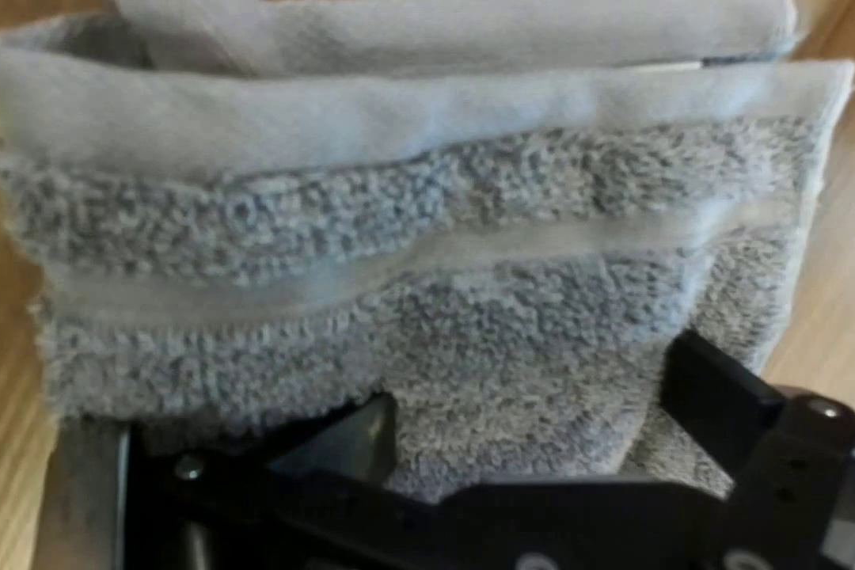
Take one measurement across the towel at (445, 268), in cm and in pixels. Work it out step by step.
Actual size ~ 15.9 cm
Edge pixels: (15, 240), (792, 291)
Size in the image = sqrt((792 - 15)**2 + (291 - 240)**2) = 779 px
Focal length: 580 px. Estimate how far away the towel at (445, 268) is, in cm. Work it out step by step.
Depth = focal length * actual size / size in the image = 580 * 15.9 / 779 = 11.8 cm
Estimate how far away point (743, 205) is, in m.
0.127
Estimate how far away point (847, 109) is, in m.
0.154
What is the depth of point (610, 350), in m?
0.131
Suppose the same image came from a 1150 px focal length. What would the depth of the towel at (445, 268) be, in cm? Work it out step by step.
Depth = focal length * actual size / size in the image = 1150 * 15.9 / 779 = 23.5 cm
